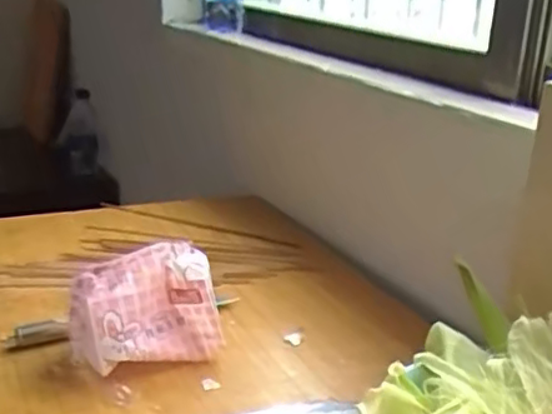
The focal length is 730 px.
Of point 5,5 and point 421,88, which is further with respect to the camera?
point 5,5

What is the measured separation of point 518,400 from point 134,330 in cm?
26.3

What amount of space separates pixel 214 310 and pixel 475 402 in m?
0.221

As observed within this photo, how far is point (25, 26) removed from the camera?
1.020 m

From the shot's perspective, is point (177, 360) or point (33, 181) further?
point (33, 181)

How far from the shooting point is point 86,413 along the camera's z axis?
50.6cm

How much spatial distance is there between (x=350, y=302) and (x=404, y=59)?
216 mm

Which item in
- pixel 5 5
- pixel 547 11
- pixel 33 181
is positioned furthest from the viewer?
pixel 33 181

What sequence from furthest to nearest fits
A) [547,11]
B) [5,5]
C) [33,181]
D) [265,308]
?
[33,181] → [5,5] → [265,308] → [547,11]

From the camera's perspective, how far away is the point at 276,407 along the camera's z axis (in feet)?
1.707

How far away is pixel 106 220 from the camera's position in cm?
75.7

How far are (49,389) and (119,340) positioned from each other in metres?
0.065

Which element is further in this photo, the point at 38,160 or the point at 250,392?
the point at 38,160

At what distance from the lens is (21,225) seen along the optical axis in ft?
2.418

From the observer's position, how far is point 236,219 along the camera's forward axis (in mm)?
791

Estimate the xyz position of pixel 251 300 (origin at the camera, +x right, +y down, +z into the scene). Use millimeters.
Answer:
(-22, 84, 657)

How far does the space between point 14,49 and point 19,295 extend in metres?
0.581

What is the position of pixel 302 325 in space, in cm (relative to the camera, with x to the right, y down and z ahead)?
(2.3, 10.0, 61.6)

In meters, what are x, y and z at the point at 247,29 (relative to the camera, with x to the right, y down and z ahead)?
(-0.027, -0.177, 0.756)

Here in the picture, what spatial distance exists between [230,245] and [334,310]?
158 millimetres

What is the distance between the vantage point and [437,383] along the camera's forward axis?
41.4 centimetres

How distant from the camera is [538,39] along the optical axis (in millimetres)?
587

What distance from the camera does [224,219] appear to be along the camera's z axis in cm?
79.4
